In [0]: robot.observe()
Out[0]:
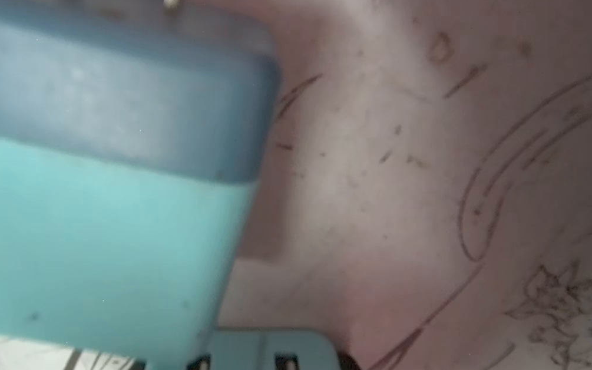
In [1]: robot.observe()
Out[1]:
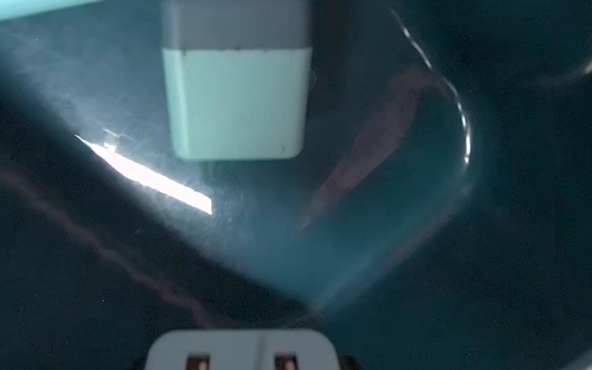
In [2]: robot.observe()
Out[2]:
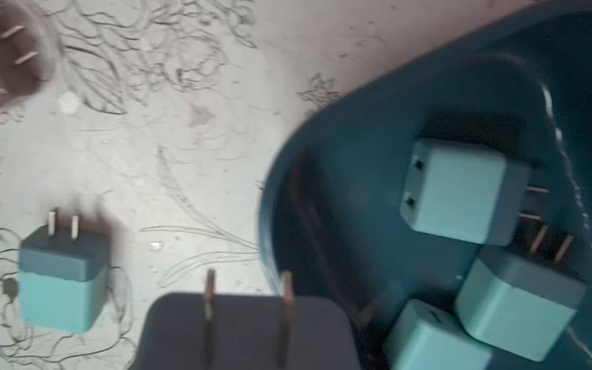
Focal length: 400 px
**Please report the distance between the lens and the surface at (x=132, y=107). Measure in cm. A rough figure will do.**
20

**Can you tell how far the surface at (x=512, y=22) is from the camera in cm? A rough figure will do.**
14

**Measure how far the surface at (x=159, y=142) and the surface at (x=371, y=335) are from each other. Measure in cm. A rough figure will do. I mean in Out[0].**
7

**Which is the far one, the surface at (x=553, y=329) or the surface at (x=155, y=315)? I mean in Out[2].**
surface at (x=553, y=329)

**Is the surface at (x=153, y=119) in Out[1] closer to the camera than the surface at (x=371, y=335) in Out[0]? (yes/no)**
no

